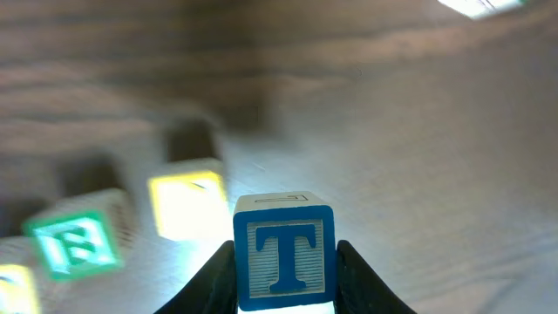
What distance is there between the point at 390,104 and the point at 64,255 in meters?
0.186

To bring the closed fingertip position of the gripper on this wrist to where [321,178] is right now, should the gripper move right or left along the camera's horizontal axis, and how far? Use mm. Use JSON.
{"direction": "right", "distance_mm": 26}

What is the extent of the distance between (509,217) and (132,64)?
0.878 feet

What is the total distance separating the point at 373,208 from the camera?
7.23 inches

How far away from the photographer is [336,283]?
8.3 centimetres

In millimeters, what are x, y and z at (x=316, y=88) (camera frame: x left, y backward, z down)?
(-21, -162, -39)

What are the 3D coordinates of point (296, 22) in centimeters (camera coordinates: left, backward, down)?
(-0.9, -15.3, -7.3)

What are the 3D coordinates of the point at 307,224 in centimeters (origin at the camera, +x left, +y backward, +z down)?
(-0.8, -8.3, 2.0)

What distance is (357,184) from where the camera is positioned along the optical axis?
0.585 feet

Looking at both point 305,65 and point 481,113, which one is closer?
point 305,65

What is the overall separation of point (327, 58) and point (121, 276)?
173 millimetres

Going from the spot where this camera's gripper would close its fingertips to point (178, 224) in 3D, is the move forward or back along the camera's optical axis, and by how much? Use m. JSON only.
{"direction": "forward", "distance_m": 0.037}

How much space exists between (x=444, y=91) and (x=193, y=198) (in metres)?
0.162

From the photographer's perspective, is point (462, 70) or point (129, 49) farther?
point (462, 70)

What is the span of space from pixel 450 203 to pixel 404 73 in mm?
96

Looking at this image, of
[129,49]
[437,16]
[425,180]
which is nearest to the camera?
[129,49]

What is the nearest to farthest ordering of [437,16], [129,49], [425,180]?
[129,49], [437,16], [425,180]

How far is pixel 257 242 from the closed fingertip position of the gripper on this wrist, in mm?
17

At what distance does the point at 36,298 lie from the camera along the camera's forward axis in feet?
0.414

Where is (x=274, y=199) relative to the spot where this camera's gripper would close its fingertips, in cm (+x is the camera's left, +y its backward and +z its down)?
(0.1, -0.4, -1.9)

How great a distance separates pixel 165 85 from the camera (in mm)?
147

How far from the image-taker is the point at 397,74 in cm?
16.9

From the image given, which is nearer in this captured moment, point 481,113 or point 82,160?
point 82,160

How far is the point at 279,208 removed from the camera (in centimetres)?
8.4

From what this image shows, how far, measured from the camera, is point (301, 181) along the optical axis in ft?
0.562

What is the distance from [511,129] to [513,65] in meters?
0.042

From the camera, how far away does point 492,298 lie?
0.219 meters
